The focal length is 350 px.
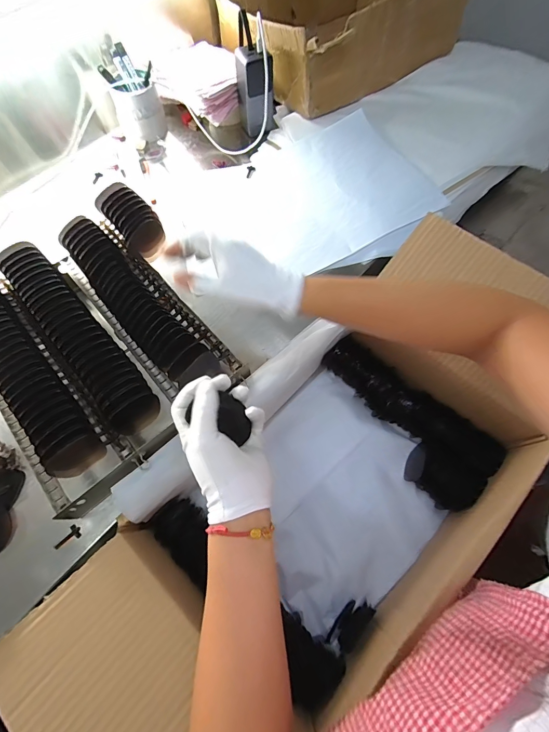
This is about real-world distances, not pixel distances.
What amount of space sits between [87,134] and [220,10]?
373mm

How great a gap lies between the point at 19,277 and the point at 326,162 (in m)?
0.528

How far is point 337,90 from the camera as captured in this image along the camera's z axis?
66.4 centimetres

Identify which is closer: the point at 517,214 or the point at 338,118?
the point at 338,118

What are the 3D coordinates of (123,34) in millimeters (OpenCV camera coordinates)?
(-308, -673, 677)

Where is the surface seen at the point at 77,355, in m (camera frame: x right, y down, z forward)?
(-0.219, -0.011, 0.373)

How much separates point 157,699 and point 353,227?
2.069ft

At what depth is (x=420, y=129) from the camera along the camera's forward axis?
695mm

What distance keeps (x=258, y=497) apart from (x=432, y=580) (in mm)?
243

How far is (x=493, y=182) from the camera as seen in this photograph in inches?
26.13

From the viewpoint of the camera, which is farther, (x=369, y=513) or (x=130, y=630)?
(x=369, y=513)

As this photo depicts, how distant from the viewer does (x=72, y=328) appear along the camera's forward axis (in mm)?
385

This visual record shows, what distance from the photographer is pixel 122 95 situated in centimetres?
62.1

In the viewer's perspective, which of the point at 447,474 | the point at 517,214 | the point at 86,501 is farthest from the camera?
the point at 517,214

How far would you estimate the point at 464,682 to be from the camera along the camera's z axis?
0.209 m

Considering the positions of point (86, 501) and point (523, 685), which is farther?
point (86, 501)

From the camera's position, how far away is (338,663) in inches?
15.68

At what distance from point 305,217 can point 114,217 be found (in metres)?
0.307

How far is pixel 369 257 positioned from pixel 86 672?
0.600m

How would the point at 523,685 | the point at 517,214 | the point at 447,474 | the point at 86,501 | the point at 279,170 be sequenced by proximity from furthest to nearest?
the point at 517,214 > the point at 279,170 > the point at 447,474 > the point at 86,501 > the point at 523,685

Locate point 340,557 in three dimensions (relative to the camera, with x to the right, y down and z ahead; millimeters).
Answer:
(85, 250, 462)

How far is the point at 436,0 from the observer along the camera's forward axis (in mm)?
649

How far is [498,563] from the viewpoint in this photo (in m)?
0.755
